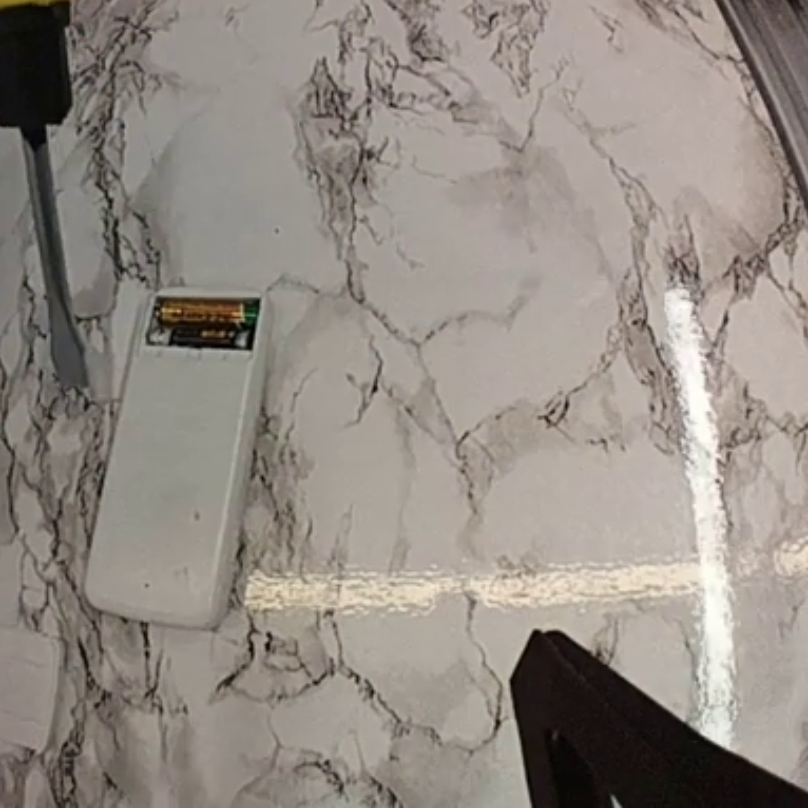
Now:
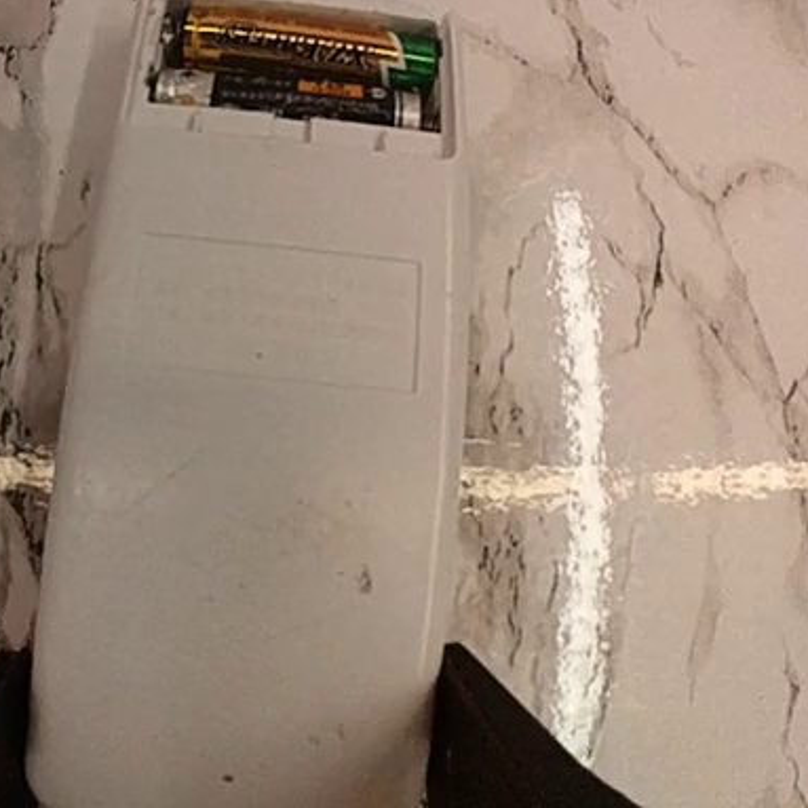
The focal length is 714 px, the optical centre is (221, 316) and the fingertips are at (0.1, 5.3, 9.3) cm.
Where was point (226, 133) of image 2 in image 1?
[171, 358]
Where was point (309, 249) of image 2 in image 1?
[193, 402]
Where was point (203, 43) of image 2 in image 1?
[168, 316]
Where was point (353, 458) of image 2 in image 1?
[198, 474]
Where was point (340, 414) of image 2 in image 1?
[194, 452]
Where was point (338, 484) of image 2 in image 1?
[192, 482]
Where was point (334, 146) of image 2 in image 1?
[208, 361]
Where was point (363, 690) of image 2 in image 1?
[198, 549]
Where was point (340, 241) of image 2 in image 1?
[205, 398]
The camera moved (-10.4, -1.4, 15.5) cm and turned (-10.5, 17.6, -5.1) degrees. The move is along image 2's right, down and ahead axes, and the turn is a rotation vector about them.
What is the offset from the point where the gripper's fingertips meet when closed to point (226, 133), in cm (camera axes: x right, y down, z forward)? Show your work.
Match in image 1: (171, 358)
Lens distortion: small
Corrected for the turn = (171, 358) rotated by (10.5, -17.6, 5.1) degrees = (-61, 209)
Disparity in x = -61 − 226 = -287 px
Pixels from centre = -61 − 221 = -282 px
Depth = (focal length × move right − pixels from centre × move ahead) ÷ disparity = (714 × (-10.4) − (-282) × 15.5) ÷ (-287) = (-7425.6 − (-4371)) ÷ (-287) = -3054.6 ÷ (-287) = 10.6 cm
Right of the camera = (x − centre x) × depth ÷ focal length = (226 − 221) × 10.6 ÷ 714 = 0.1 cm
Down from the camera = (y − centre y) × depth ÷ focal length = (133 − 316) × 10.6 ÷ 714 = -2.7 cm
From the fingertips = (right, down, depth) − fingertips = (0.1, -2.7, 10.6) − (0.1, 5.3, 9.3) = (0.0, -8.0, 1.3) cm
Between the fingers? no
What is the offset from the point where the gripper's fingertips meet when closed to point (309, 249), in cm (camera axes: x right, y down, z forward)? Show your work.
Match in image 1: (193, 402)
Lens distortion: small
Corrected for the turn = (193, 402) rotated by (10.5, -17.6, 5.1) degrees = (-38, 258)
Disparity in x = -38 − 309 = -347 px
Pixels from centre = -38 − 221 = -259 px
Depth = (focal length × move right − pixels from centre × move ahead) ÷ disparity = (714 × (-10.4) − (-259) × 15.5) ÷ (-347) = (-7425.6 − (-4014.5)) ÷ (-347) = -3411.1 ÷ (-347) = 9.8 cm
Right of the camera = (x − centre x) × depth ÷ focal length = (309 − 221) × 9.8 ÷ 714 = 1.2 cm
Down from the camera = (y − centre y) × depth ÷ focal length = (249 − 316) × 9.8 ÷ 714 = -0.9 cm
From the fingertips = (right, down, depth) − fingertips = (1.2, -0.9, 9.8) − (0.1, 5.3, 9.3) = (1.1, -6.2, 0.5) cm
Between the fingers? no
